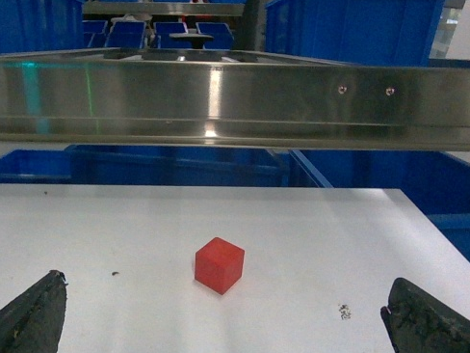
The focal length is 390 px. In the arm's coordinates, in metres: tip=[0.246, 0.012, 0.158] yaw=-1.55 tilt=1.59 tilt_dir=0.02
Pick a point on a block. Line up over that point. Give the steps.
Block: at (219, 264)
Spot straight below the gripper: below the picture
Error right in the picture ≈ 0.017 m
Error up in the picture ≈ 0.208 m
Picture right, in the arm's axes = (cos(yaw), sin(yaw)) = (cos(-1.55), sin(-1.55)) = (0.021, -1.000)
Picture up, in the arm's axes = (-sin(yaw), cos(yaw)) = (1.000, 0.021)
Move = error right × picture right + error up × picture up = 0.017 × (0.021, -1.000) + 0.208 × (1.000, 0.021) = (0.208, -0.013) m
New position = tip + move = (0.246, 0.012) + (0.208, -0.013) = (0.454, -0.001) m
Length of the move = √(0.208² + (-0.013)²) = 0.208 m
Lined up to begin with (within 0.02 m)? 0.208 ≥ 0.02, so no
